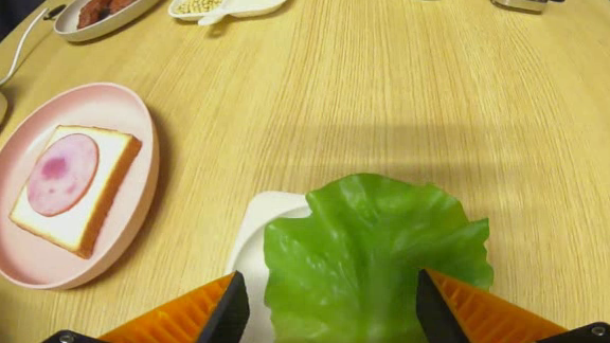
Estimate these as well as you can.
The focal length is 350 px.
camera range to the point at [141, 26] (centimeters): 38
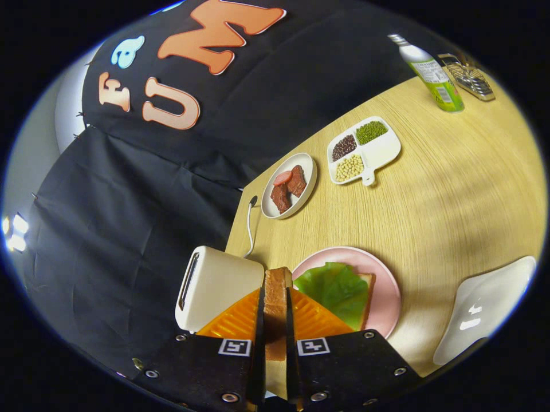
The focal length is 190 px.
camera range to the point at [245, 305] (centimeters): 11
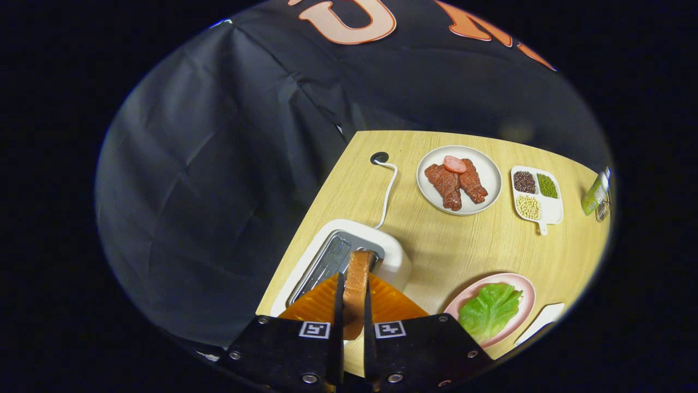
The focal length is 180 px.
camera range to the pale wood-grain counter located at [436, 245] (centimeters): 32
